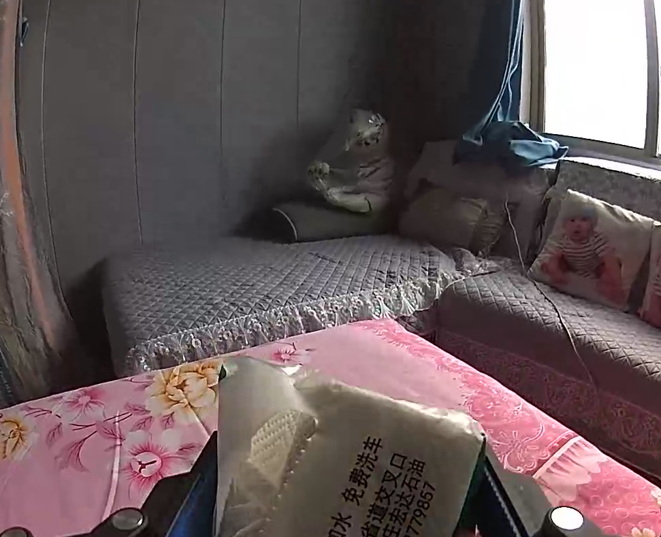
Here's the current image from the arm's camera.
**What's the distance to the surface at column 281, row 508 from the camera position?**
roughly 7.7 cm

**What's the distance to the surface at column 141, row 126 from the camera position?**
roughly 158.2 cm

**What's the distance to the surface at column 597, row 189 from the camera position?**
roughly 141.7 cm

